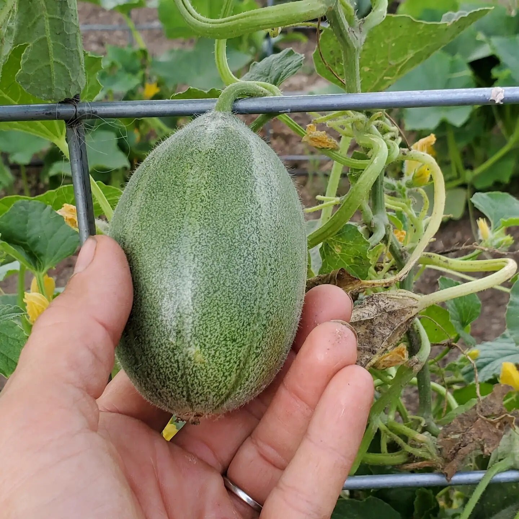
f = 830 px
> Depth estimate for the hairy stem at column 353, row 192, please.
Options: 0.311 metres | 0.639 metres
0.311 metres
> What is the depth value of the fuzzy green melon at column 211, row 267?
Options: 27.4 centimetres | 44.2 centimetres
27.4 centimetres
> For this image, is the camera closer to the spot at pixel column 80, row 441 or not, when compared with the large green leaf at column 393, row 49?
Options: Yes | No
Yes
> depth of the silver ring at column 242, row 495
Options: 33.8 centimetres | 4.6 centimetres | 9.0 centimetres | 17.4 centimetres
33.8 centimetres
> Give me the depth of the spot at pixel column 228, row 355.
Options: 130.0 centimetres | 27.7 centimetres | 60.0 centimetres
27.7 centimetres
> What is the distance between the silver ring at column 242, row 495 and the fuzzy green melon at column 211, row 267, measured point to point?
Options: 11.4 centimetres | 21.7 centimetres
11.4 centimetres
